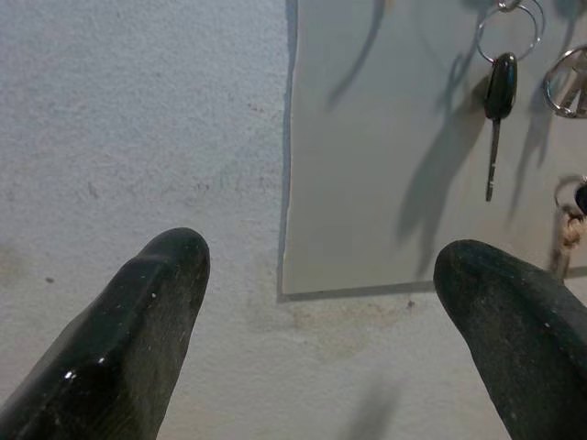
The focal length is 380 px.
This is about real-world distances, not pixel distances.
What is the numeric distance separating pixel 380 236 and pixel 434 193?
41 mm

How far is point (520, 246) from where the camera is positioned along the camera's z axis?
0.837 ft

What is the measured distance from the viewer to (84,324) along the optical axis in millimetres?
61

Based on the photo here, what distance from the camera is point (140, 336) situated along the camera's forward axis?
0.205ft

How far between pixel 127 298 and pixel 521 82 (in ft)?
0.781

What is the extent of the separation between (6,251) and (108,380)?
16.6 centimetres

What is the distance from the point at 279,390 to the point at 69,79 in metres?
0.214

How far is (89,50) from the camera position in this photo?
0.162 metres

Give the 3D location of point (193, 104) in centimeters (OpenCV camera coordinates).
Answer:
(-5.0, -5.5, 18.0)

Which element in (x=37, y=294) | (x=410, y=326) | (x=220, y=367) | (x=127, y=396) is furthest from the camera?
(x=410, y=326)

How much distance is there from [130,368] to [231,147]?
0.144 metres

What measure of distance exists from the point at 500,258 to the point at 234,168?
0.140 metres

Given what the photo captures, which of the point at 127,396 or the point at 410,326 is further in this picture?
the point at 410,326

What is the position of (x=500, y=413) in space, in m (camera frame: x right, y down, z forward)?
(0.041, 0.040, 0.076)

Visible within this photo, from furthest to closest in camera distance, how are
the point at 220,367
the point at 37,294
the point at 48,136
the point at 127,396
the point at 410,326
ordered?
1. the point at 410,326
2. the point at 220,367
3. the point at 37,294
4. the point at 48,136
5. the point at 127,396

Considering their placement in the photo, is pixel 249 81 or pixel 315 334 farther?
pixel 315 334

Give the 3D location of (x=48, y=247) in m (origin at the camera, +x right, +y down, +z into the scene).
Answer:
(-0.123, 0.014, 0.184)

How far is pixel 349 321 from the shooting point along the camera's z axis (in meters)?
0.245

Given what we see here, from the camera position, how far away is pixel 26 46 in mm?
156

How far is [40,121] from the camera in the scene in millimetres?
166

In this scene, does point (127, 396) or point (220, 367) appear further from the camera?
point (220, 367)

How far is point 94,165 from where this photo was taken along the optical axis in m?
0.177

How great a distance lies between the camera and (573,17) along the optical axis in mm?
210
